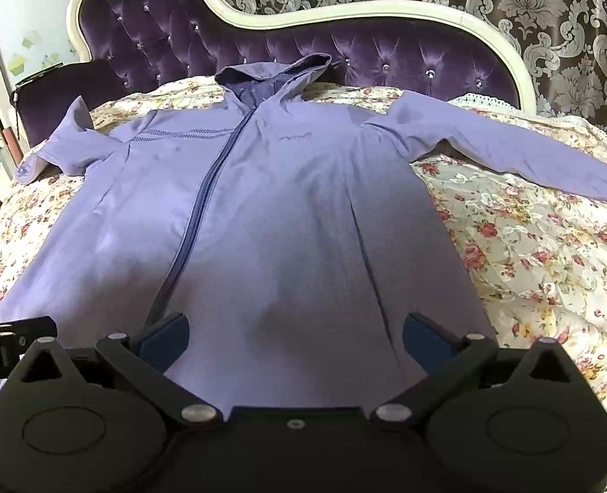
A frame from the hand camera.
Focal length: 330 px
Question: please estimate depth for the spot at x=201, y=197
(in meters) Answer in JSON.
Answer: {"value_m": 0.315}

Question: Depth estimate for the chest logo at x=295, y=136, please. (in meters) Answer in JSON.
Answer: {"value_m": 0.432}

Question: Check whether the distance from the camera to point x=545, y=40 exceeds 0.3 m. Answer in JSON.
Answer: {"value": true}

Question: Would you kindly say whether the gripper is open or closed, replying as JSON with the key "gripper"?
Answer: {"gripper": "open"}

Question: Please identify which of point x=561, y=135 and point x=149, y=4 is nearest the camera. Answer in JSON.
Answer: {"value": "point x=561, y=135"}

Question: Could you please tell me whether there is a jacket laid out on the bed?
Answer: Yes, there is.

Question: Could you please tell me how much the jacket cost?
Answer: Can't tell from the photo.

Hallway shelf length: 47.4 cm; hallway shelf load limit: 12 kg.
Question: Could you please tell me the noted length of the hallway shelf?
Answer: The hallway shelf's noted length is 47.4 cm.

